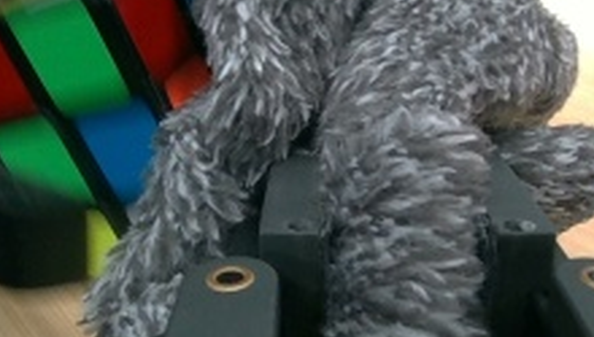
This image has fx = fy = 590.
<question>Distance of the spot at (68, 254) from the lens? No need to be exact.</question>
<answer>I'd estimate 4 inches.</answer>
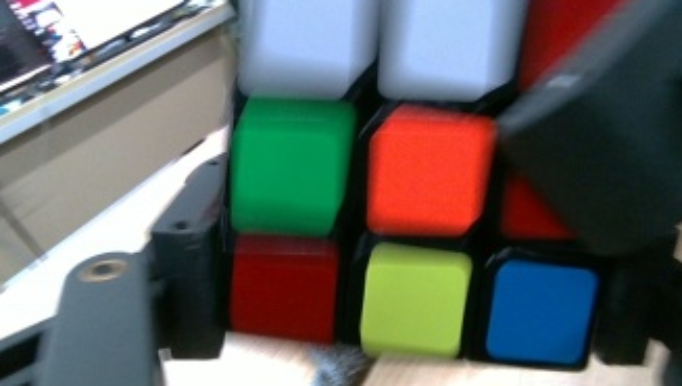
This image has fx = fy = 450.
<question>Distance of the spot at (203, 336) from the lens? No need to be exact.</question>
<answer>I'd estimate 3 inches.</answer>
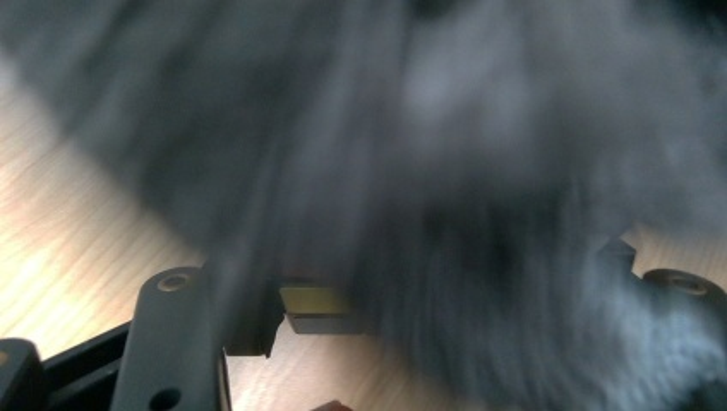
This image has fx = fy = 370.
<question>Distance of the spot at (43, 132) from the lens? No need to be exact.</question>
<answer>I'd estimate 8 inches.</answer>
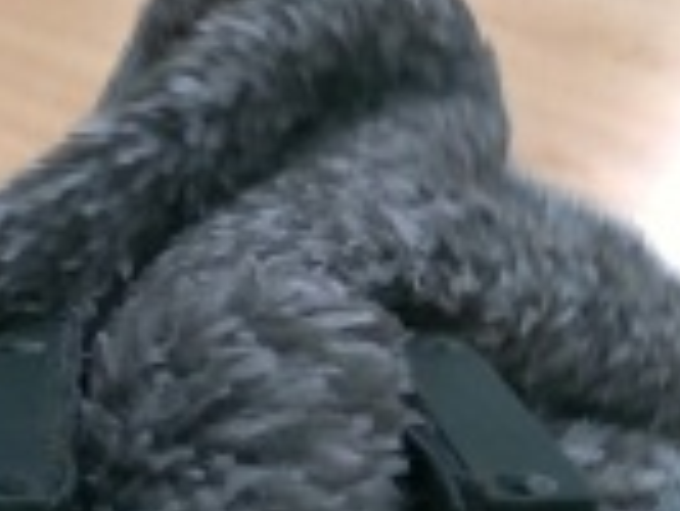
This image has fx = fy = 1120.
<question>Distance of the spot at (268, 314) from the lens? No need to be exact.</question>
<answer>I'd estimate 3 inches.</answer>
